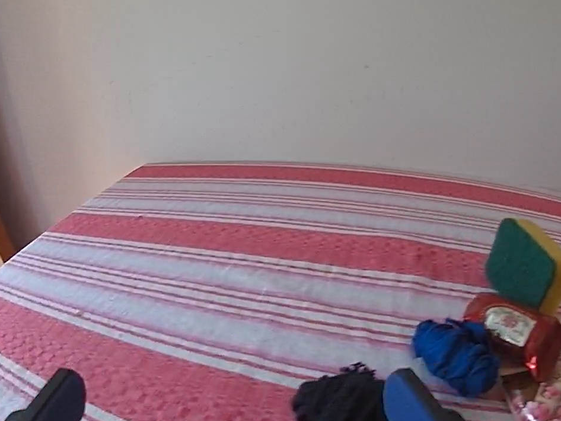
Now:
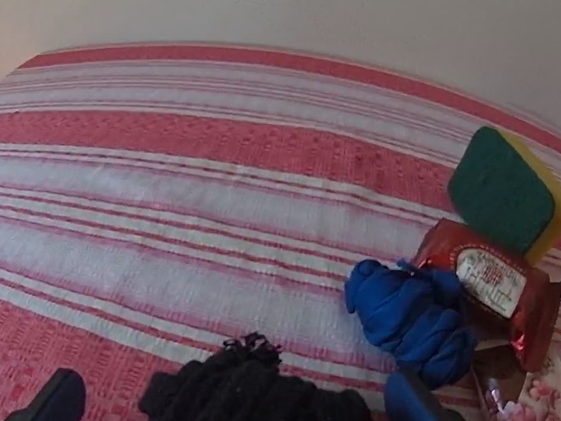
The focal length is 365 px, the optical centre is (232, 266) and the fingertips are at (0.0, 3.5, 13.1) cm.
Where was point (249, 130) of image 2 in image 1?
[338, 239]
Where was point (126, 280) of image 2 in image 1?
[264, 342]
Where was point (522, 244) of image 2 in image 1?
[536, 300]
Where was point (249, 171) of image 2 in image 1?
[341, 270]
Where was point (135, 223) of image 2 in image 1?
[264, 306]
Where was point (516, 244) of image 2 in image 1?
[532, 301]
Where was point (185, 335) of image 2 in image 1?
[309, 375]
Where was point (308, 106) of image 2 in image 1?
[379, 217]
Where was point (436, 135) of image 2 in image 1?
[480, 230]
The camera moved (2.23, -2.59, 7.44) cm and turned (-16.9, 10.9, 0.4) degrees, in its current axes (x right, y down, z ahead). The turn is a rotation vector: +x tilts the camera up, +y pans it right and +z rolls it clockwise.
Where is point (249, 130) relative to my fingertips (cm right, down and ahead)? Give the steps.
Match in image 1: (338, 239)
Lens distortion: too large to triangulate
Estimated depth ≈ 23.2 cm
Right of the camera ≈ 1.1 cm
Down from the camera ≈ -9.1 cm
Offset = (right, down, depth) - fingertips = (1.1, -9.1, 23.2) - (0.0, 3.5, 13.1) = (1.1, -12.6, 10.1) cm
Between the fingers? no
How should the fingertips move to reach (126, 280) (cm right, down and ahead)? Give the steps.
Match in image 1: (264, 342)
Lens distortion: small
Without the rotation = (264, 342) rotated by (16.9, -10.9, -0.4) degrees = (194, 233)
Shift in x = 194 - 126 = 68 px
Pixels from centre = 194 - 232 = -38 px
Depth = (focal length · move right - pixels from centre · move ahead) / shift = (365 · 2.23 - (-38) · 7.44) / 68 = (813.95 - (-282.72)) / 68 = 1096.67 / 68 = 16.1 cm
Right of the camera ≈ -4.9 cm
Down from the camera ≈ 0.6 cm
Offset = (right, down, depth) - fingertips = (-4.9, 0.6, 16.1) - (0.0, 3.5, 13.1) = (-4.9, -2.9, 3.0) cm
Between the fingers? no
